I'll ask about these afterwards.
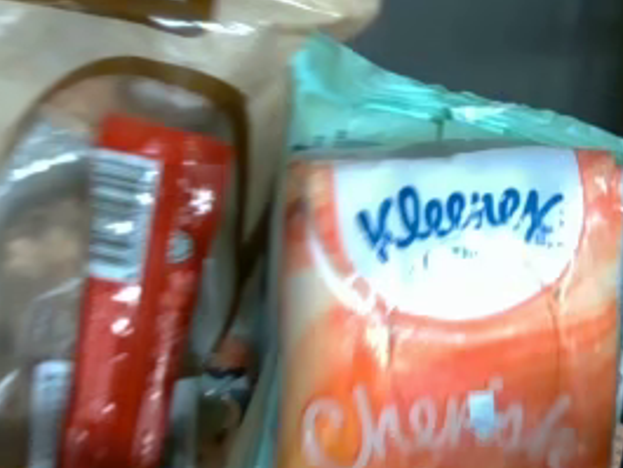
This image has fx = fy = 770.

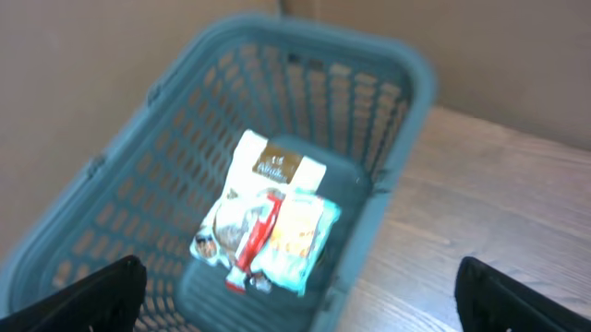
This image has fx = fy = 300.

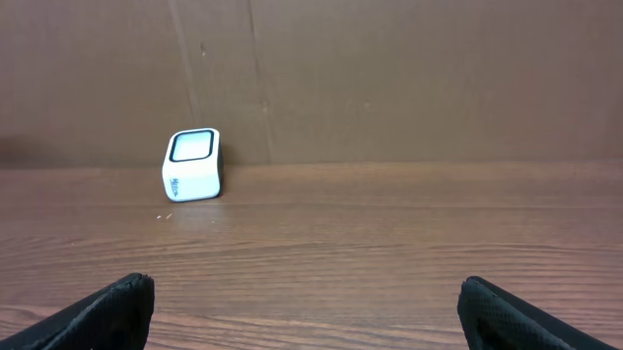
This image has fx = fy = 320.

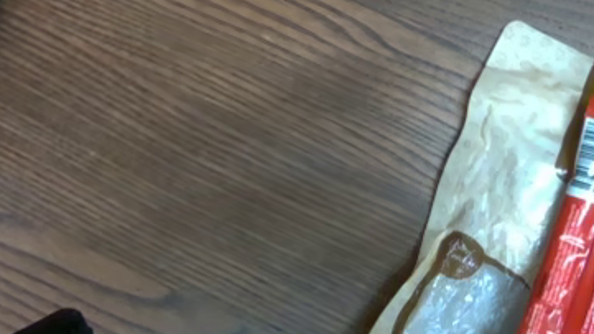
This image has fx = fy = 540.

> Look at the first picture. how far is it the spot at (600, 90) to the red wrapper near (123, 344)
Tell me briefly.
It's about 16.6 centimeters.
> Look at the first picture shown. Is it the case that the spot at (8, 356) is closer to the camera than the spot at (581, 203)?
nope
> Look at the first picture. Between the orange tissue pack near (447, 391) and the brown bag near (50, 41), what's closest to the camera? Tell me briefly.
The orange tissue pack, I think.
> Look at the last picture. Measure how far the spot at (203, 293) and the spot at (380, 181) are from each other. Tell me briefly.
I get 10.3 centimeters.
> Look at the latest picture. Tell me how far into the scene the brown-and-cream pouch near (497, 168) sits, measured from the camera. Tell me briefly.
I'd say 22.7 centimeters.
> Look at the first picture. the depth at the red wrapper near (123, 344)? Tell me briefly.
Depth: 20.7 centimeters.
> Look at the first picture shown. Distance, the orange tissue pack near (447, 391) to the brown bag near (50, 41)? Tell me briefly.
Approximately 13.6 centimeters.
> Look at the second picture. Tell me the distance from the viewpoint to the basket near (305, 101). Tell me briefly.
Around 46.7 centimeters.
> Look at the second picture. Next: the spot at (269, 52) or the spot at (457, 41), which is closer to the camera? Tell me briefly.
The spot at (269, 52), I think.
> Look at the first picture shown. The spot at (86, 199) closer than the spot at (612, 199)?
nope
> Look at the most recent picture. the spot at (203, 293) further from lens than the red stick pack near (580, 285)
yep
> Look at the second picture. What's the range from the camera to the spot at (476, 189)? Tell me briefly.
It's about 52.5 centimeters away.
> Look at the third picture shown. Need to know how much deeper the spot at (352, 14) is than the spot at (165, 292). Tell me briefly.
Just about 16.9 centimeters.
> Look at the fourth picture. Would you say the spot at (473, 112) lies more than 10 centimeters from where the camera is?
yep
